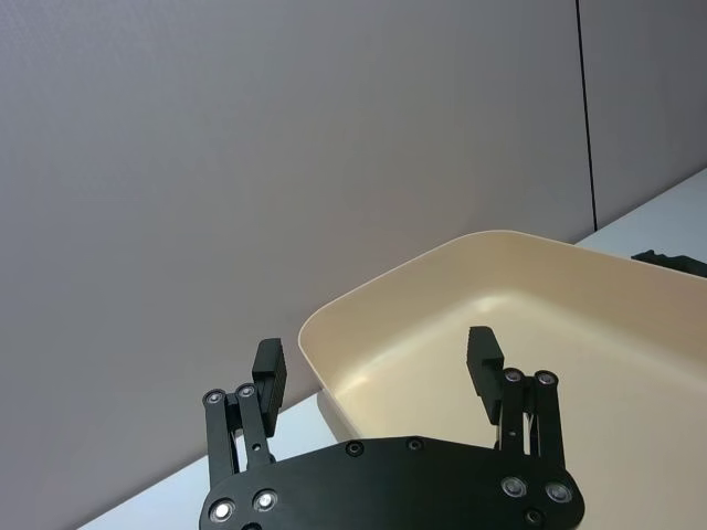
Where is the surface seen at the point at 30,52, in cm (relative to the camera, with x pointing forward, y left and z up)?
(25.4, 19.0, 12.7)

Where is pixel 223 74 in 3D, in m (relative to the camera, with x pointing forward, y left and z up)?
(0.307, 0.092, 0.137)

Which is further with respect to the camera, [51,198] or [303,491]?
[51,198]

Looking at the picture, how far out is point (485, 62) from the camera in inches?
16.24

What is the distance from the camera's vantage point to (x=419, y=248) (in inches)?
17.10

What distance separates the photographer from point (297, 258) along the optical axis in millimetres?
376

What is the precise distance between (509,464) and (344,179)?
0.294m

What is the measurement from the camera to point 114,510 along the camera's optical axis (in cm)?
32.4

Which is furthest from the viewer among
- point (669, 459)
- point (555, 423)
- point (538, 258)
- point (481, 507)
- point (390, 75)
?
point (538, 258)

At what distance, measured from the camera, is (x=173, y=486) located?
33.2 centimetres

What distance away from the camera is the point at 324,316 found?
15.03 inches

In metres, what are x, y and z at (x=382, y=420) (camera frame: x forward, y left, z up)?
(0.341, -0.024, -0.120)

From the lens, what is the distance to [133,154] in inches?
11.55

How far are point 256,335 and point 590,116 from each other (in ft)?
1.477

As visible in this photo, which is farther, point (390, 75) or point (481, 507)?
point (390, 75)

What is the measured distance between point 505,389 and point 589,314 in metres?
0.273

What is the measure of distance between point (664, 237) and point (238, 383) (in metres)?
0.500

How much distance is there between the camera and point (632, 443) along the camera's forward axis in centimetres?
28.3

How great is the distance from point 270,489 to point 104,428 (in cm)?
28.8

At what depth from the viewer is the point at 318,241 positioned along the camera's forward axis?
380 mm

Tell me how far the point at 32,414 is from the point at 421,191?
1.188 ft

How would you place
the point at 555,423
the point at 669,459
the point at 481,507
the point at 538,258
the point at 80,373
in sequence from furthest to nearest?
the point at 538,258, the point at 80,373, the point at 669,459, the point at 555,423, the point at 481,507

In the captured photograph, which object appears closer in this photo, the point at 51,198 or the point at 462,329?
the point at 51,198
